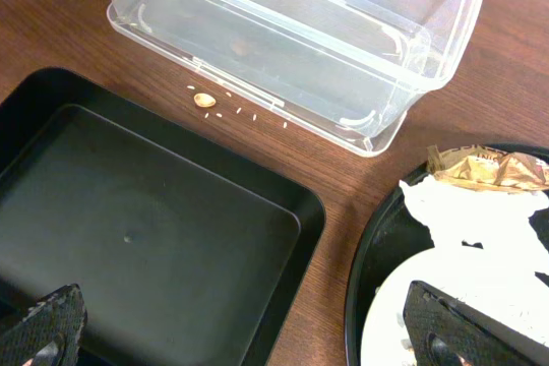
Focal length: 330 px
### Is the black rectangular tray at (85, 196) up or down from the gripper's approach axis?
down

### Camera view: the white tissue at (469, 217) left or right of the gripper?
right

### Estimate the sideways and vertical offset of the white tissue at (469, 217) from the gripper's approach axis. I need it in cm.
right: 18.3 / down: 7.2

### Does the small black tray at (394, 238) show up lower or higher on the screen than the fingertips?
higher

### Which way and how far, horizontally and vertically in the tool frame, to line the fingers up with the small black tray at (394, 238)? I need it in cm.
right: 12.9 / down: 9.8

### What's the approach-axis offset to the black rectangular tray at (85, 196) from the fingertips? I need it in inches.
6.9

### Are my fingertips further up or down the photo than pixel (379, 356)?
up

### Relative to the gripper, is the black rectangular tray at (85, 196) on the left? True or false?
true

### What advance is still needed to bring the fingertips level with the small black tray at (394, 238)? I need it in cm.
16.8

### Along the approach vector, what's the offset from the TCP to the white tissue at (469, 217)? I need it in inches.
6.4

